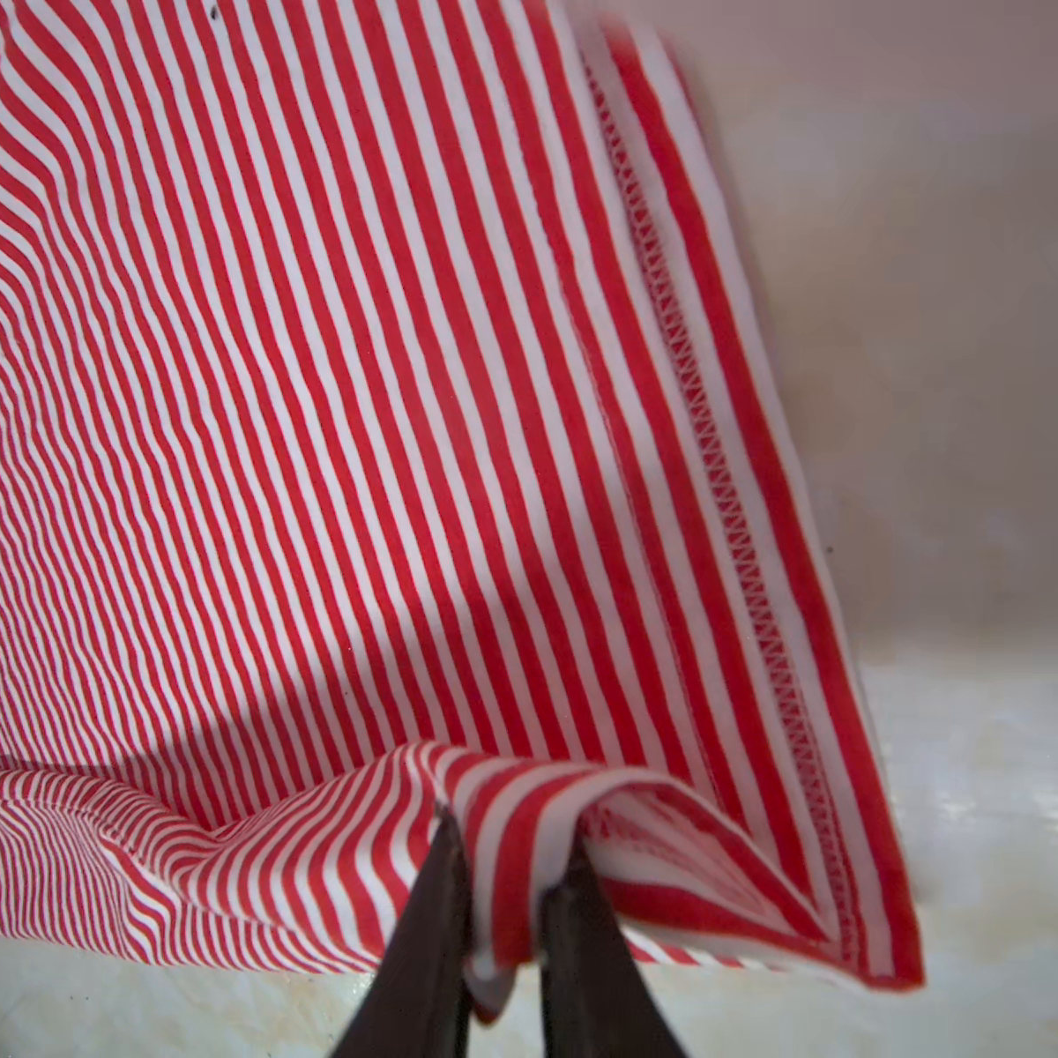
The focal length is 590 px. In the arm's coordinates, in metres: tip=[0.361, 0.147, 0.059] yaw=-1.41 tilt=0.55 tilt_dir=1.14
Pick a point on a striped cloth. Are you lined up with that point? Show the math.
Striped cloth: pixel (286, 519)
Where the gripper would land: (605, 714)
Error right in the image ~ -0.095 m
Error up in the image ~ 0.036 m
Image right, in the arm's axes = (cos(yaw), sin(yaw)) = (cos(-1.41), sin(-1.41)) = (0.160, -0.987)
Image up, in the arm's axes = (-sin(yaw), cos(yaw)) = (0.987, 0.160)
Move = error right * image right + error up * image up = -0.095 * (0.160, -0.987) + 0.036 * (0.987, 0.160) = (0.020, 0.100) m
New position = tip + move = (0.361, 0.147) + (0.020, 0.100) = (0.381, 0.247) m
Length of the move = sqrt(0.020**2 + 0.100**2) = 0.102 m
Lined up (within 0.02 m)? 0.102 >= 0.02, so no
